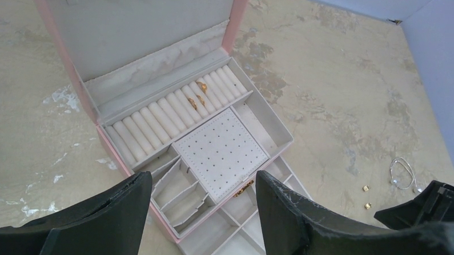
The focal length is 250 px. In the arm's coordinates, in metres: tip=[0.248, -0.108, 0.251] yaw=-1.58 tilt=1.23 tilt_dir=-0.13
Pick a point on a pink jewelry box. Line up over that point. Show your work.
Pink jewelry box: at (140, 45)
Spot straight below the gripper: (164, 204)
Error right in the image: about -0.050 m
Error up in the image: about 0.160 m
Image right, in the arm's axes = (cos(yaw), sin(yaw)) = (cos(-1.58), sin(-1.58)) = (-0.009, -1.000)
Image up, in the arm's axes = (-sin(yaw), cos(yaw)) = (1.000, -0.009)
Move = error right * image right + error up * image up = -0.050 * (-0.009, -1.000) + 0.160 * (1.000, -0.009) = (0.160, 0.049) m
Target = tip + move = (0.248, -0.108) + (0.160, 0.049) = (0.408, -0.059) m
Length of the move = sqrt(0.160^2 + 0.049^2) = 0.167 m
Lined up already (within 0.02 m)? 0.167 >= 0.02, so no
